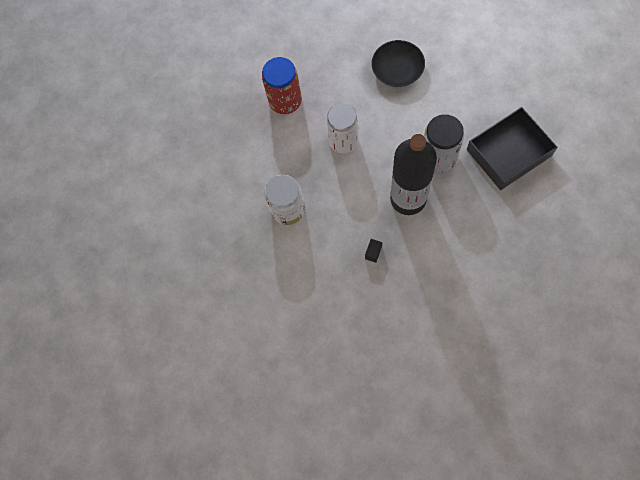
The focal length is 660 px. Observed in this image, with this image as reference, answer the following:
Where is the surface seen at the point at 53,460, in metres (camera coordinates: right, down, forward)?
(-0.590, 0.488, 1.452)

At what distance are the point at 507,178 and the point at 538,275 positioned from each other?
0.246 meters

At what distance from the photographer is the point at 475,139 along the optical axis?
5.165 ft

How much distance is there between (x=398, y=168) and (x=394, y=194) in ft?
0.494

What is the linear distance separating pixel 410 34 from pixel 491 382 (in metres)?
0.907

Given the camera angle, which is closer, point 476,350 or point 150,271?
point 476,350

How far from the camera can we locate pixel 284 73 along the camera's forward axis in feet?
5.088

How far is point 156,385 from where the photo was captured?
148.7cm

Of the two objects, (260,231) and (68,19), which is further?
(68,19)

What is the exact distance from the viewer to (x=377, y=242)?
1515 mm

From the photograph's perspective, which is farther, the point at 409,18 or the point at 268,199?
the point at 409,18

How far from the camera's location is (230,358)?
1.494 metres

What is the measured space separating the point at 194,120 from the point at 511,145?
0.798 meters

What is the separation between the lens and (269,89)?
1565 mm

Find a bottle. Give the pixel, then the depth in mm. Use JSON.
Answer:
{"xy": [412, 175], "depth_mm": 1346}

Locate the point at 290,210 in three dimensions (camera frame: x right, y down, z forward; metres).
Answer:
(-0.067, -0.067, 1.490)

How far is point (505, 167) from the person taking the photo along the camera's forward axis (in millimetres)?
1586

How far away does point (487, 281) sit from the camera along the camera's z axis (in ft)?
4.948
